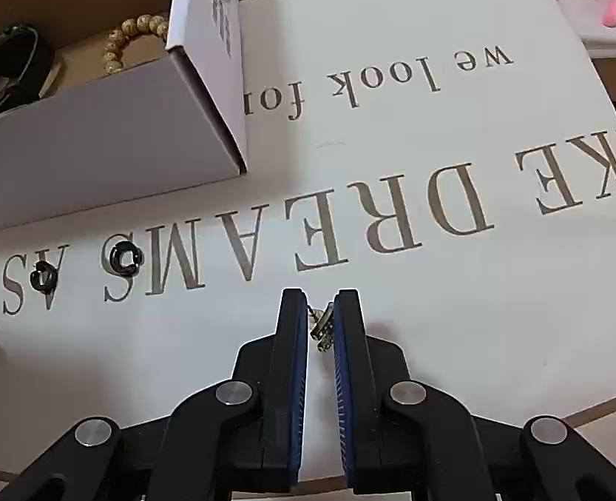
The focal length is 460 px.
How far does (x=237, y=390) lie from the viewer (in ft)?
0.264

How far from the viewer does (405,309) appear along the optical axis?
0.152m

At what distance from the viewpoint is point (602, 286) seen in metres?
0.141

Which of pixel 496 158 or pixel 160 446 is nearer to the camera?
pixel 160 446

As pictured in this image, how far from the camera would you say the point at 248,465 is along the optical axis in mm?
67

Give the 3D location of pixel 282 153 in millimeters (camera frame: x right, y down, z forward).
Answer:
(-10, -39, 180)

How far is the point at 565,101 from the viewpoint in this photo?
0.546 ft

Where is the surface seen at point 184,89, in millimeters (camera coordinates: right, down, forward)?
(-37, -47, 126)

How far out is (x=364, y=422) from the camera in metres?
0.076

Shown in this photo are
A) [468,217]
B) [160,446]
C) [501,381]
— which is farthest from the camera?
[468,217]

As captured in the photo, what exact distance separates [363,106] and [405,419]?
13.9 cm

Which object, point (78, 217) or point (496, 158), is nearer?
point (496, 158)

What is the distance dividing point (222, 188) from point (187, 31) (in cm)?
7.3

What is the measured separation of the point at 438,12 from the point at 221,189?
133mm

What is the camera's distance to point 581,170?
15.6cm

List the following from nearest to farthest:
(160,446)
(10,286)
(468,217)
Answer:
1. (160,446)
2. (468,217)
3. (10,286)

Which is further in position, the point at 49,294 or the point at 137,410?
the point at 49,294

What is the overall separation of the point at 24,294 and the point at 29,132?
0.279 feet

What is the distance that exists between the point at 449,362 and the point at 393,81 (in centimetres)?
11.6

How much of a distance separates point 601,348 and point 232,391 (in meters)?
0.128

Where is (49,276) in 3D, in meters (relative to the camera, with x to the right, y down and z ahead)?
(-0.112, 0.015, 0.177)

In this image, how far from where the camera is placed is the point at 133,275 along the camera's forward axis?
6.78 inches

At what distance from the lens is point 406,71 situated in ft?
0.602
